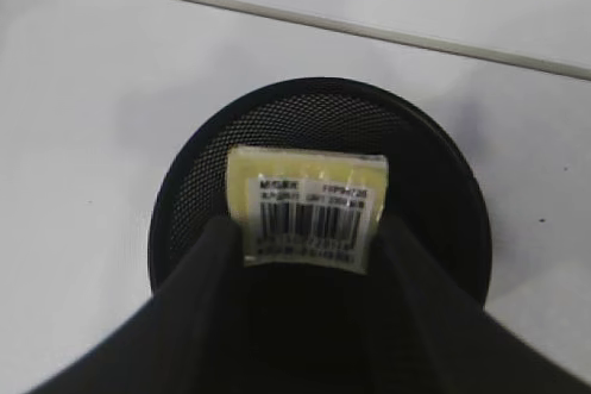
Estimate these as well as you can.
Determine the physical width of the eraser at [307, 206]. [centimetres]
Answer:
roughly 3.0 centimetres
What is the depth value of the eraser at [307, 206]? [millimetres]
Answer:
roughly 110 millimetres
